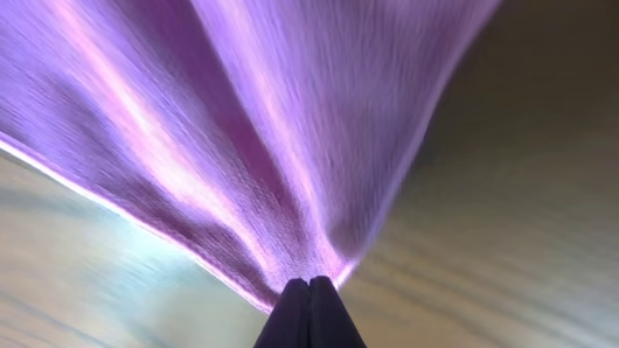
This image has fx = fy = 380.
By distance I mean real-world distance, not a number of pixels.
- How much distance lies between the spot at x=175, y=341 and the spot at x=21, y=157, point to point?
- 9.3 centimeters.
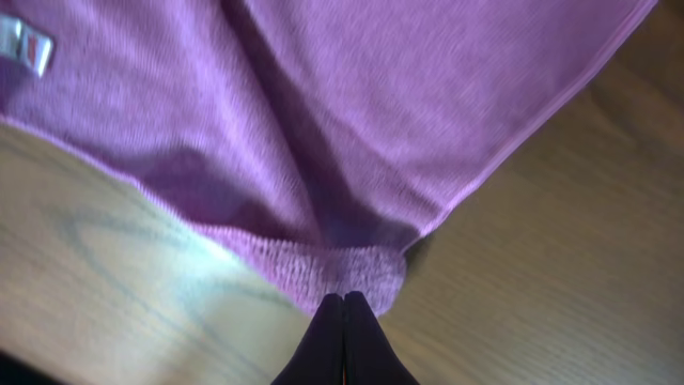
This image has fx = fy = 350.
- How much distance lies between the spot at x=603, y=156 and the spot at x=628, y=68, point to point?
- 4.1 centimeters.
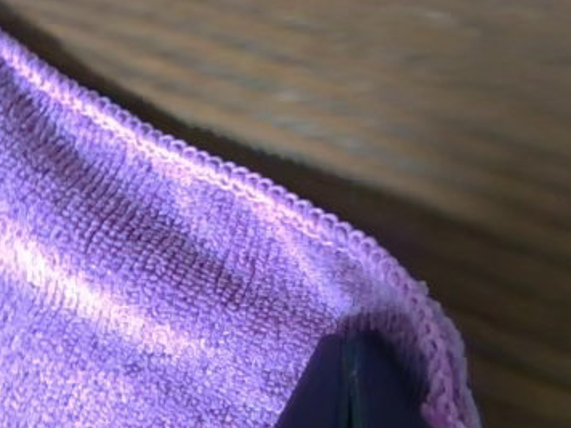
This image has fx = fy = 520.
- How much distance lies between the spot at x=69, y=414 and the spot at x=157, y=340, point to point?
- 2.7 centimeters.
